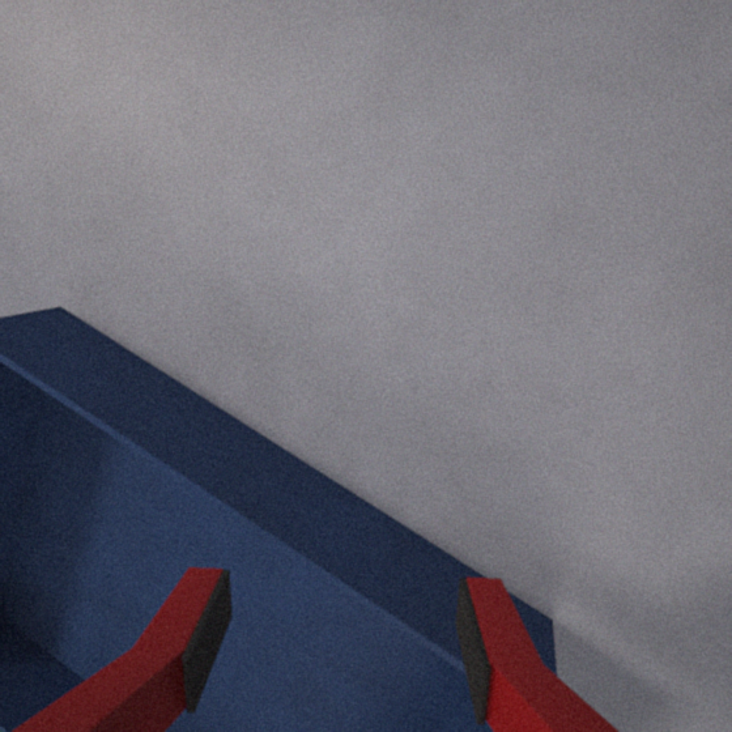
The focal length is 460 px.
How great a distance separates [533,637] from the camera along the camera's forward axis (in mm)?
182

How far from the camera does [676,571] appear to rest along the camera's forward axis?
0.569 ft

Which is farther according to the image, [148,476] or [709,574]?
[148,476]

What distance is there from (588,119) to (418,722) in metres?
0.275

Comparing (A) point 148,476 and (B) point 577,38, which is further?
(A) point 148,476

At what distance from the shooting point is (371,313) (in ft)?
0.594

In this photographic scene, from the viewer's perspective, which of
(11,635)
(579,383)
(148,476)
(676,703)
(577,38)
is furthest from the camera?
(11,635)

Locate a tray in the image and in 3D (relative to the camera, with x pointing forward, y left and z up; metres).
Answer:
(145, 530), at (0.254, 0.122, -0.091)

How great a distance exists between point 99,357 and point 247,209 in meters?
0.098

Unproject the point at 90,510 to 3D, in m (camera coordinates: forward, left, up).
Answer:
(0.264, 0.158, -0.083)

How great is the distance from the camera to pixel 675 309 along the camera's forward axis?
0.489 ft

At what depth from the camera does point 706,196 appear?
13.8 cm

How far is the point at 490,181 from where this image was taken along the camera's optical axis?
0.155m

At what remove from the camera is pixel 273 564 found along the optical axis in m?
0.232

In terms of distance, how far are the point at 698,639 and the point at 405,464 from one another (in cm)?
13.0

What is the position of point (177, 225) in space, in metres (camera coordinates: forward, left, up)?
(0.197, 0.081, 0.060)

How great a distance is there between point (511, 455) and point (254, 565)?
145 millimetres

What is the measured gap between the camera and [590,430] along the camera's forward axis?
16.8 centimetres
